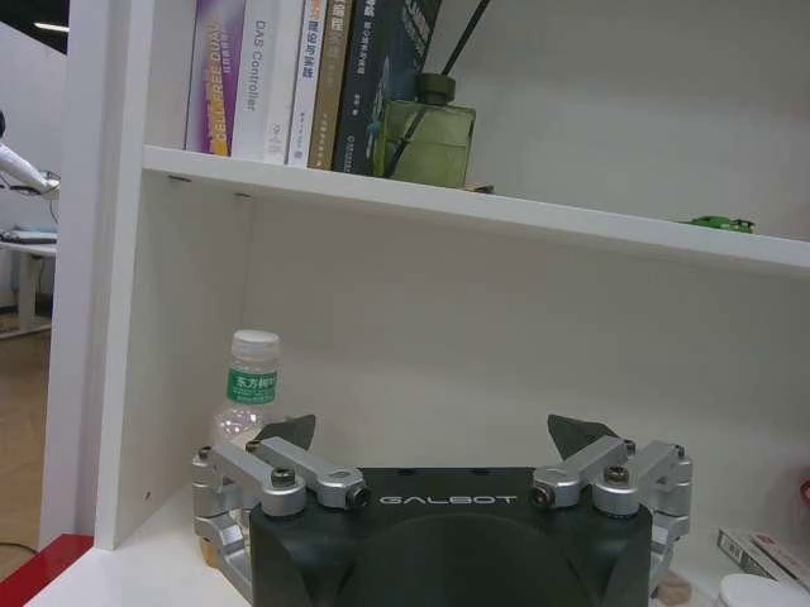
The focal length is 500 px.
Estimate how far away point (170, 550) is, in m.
0.442
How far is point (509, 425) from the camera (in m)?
0.637
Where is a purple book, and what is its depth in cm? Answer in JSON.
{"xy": [223, 72], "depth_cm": 43.0}
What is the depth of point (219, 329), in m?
0.579
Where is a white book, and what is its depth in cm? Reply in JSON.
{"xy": [313, 22], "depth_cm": 41.3}
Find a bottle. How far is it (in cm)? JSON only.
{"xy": [243, 416], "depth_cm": 42.1}
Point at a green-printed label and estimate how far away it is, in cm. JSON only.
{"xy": [248, 388], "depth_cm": 42.1}
